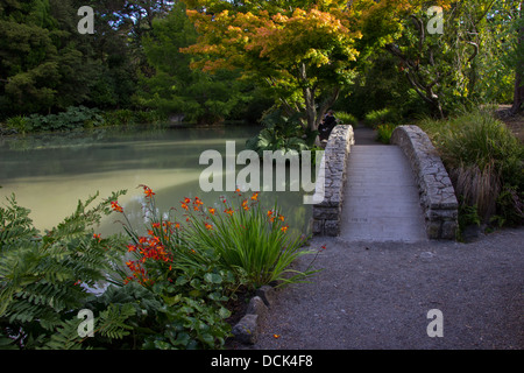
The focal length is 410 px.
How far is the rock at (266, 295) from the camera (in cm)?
337.2
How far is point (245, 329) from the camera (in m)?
2.777
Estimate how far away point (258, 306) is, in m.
3.131
